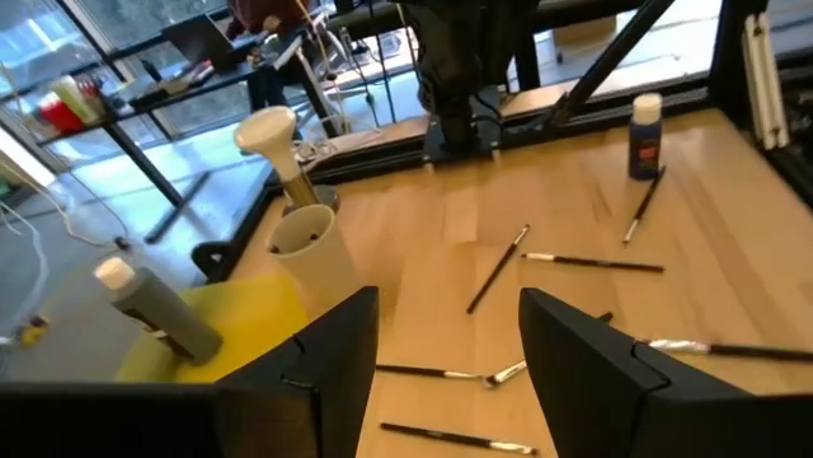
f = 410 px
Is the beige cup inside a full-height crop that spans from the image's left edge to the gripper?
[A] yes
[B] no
[A]
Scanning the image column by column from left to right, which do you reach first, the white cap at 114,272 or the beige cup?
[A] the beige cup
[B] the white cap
[B]
